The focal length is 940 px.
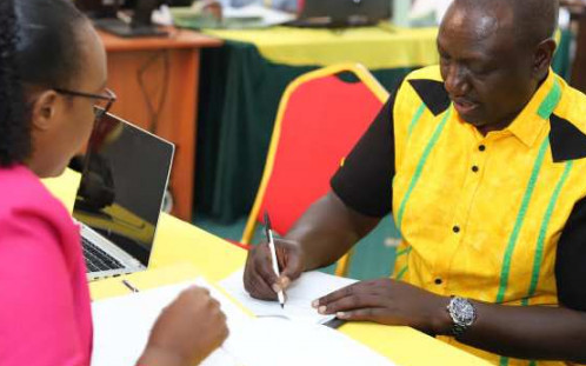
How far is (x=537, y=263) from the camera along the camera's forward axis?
5.40ft

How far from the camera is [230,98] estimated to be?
4.03m

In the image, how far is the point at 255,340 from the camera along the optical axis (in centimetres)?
138

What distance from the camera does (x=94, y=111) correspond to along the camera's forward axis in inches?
41.3

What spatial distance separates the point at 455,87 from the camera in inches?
63.4

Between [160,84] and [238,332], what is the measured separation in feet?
9.03

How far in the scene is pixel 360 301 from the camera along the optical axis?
1.49 metres

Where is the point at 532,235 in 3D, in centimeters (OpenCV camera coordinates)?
(41, 9, 163)

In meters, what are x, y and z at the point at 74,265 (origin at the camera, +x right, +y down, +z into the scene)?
(-0.23, 0.09, 0.97)

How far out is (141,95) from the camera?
399cm

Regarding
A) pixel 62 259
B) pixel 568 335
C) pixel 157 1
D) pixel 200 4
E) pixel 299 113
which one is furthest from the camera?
pixel 200 4

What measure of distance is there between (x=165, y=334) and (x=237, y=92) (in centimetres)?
296

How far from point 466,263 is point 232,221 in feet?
8.25

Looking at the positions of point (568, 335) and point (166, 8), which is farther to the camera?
point (166, 8)

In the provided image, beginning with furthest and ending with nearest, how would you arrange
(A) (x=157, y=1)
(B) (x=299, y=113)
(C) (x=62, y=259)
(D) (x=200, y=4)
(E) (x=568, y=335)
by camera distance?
(D) (x=200, y=4), (A) (x=157, y=1), (B) (x=299, y=113), (E) (x=568, y=335), (C) (x=62, y=259)

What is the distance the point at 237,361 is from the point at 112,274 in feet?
1.36

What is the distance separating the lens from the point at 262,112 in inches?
161

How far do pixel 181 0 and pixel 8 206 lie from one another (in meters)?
3.52

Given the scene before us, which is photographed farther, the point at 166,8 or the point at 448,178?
the point at 166,8

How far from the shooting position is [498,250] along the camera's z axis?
167cm

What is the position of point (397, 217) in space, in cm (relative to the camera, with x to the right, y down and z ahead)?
(20, 7, 183)

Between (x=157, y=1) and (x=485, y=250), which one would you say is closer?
(x=485, y=250)

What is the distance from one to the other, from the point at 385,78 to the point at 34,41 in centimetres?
366
